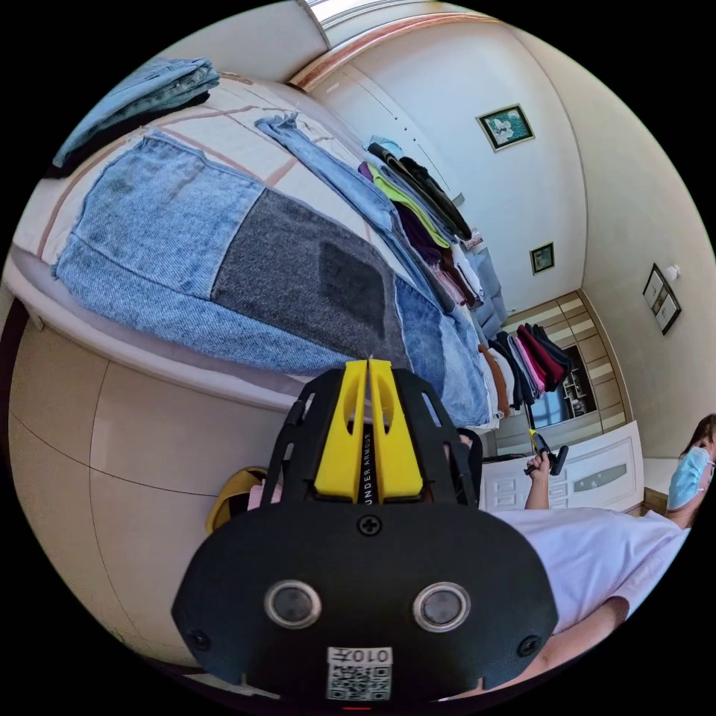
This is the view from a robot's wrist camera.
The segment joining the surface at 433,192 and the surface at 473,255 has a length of 238.6 cm.
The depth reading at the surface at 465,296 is 87.3 cm.
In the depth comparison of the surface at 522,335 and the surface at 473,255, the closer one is the surface at 522,335.
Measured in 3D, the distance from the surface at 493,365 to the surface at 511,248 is 272.1 cm.
